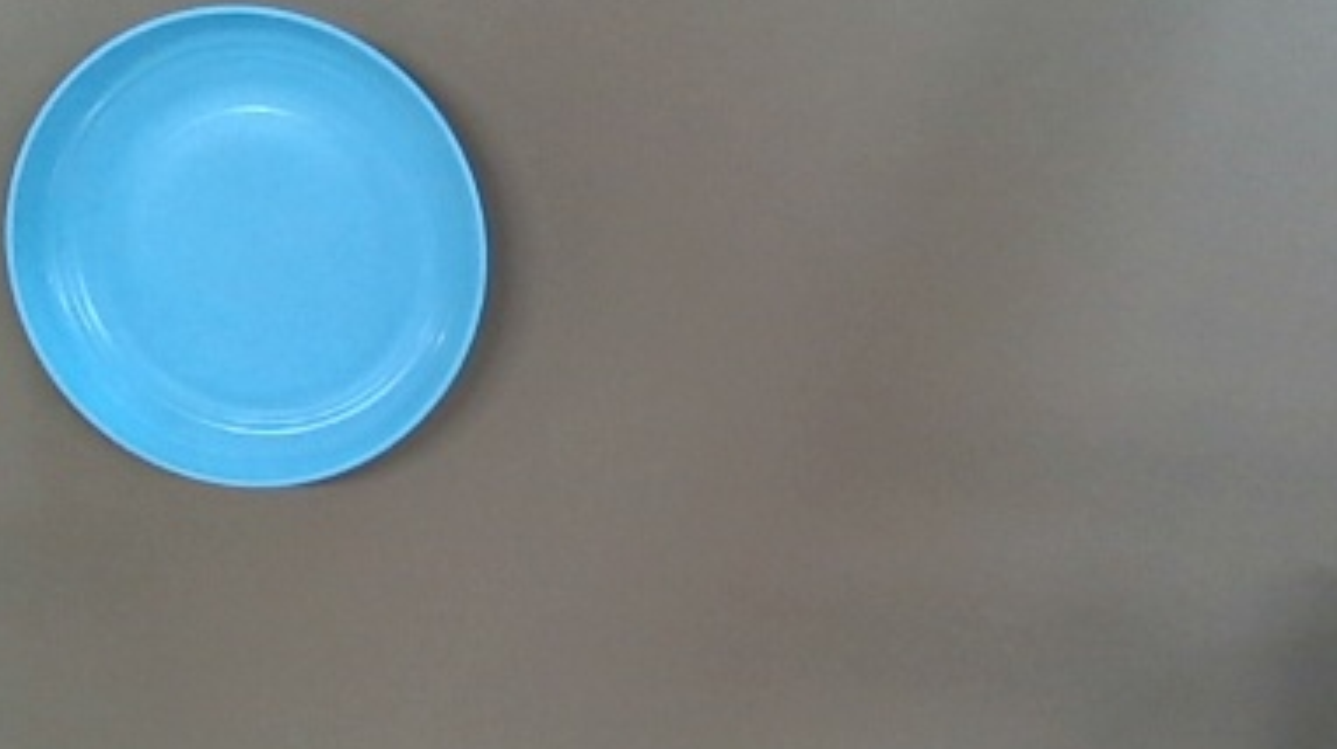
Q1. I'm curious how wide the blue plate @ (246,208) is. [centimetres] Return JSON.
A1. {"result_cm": 19.8}

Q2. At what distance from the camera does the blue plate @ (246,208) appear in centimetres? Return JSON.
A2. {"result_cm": 57.5}

